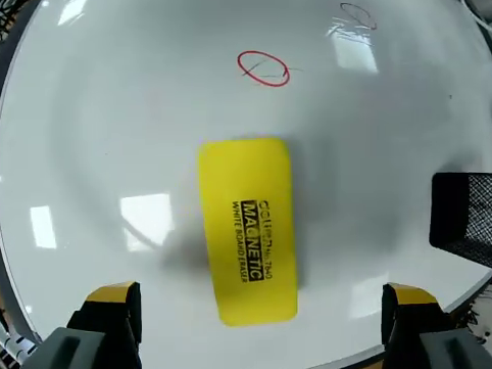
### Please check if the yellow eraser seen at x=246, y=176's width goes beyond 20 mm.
yes

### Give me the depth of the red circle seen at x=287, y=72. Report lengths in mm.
135

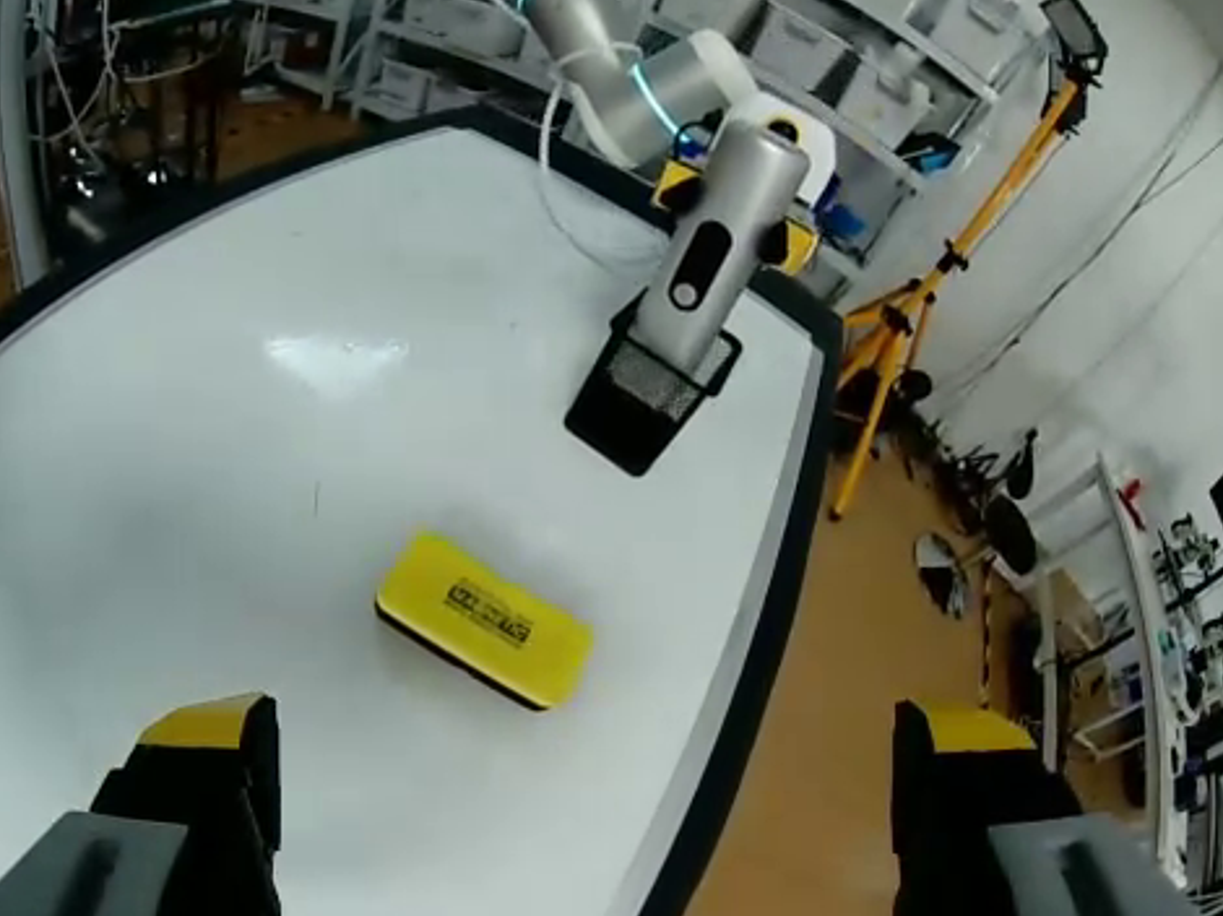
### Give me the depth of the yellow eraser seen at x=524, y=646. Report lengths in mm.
265

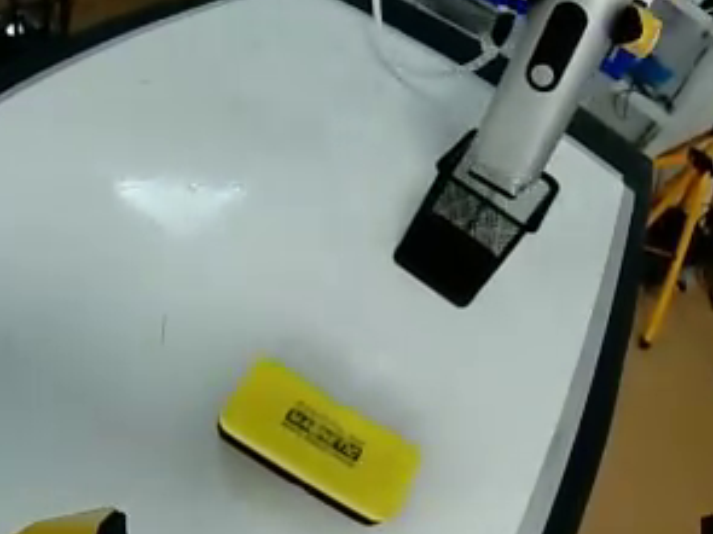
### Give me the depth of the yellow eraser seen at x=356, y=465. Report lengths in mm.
264

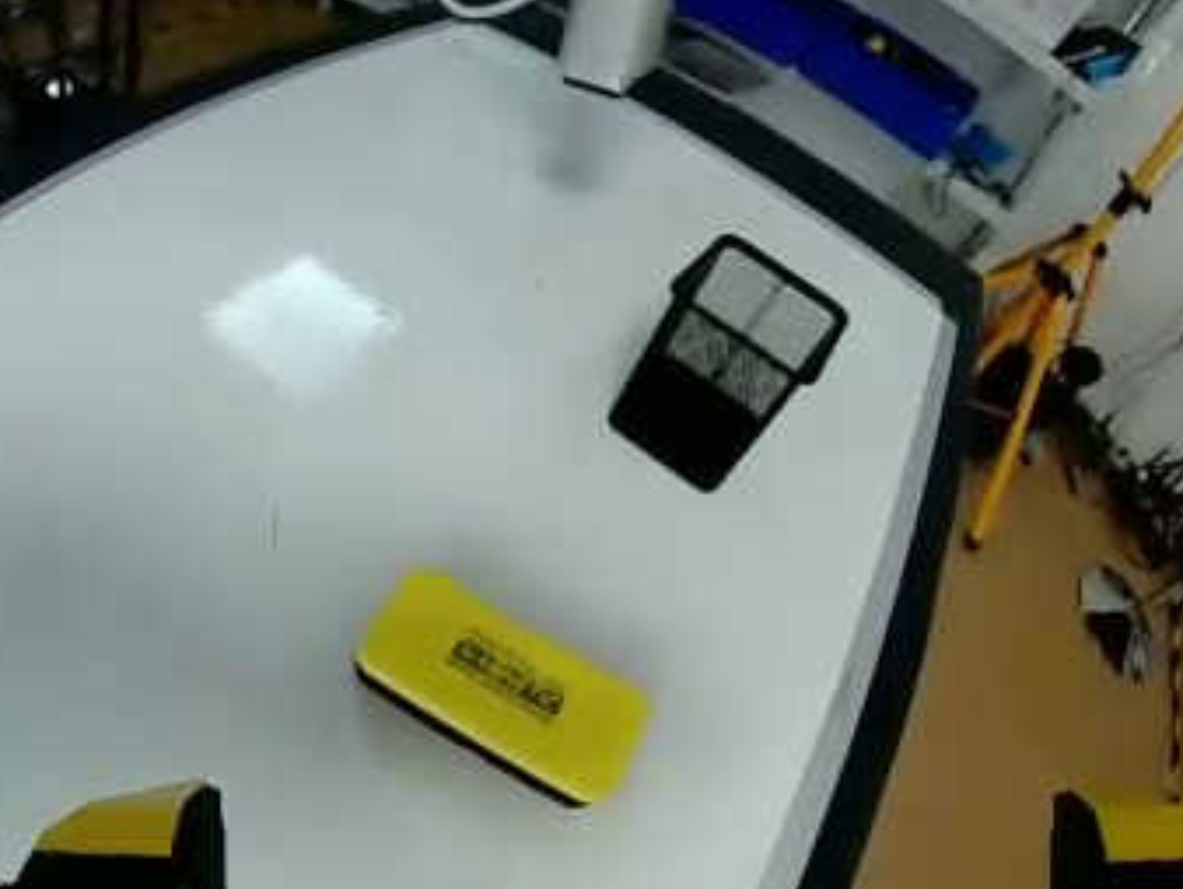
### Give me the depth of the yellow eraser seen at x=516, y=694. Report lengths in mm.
265

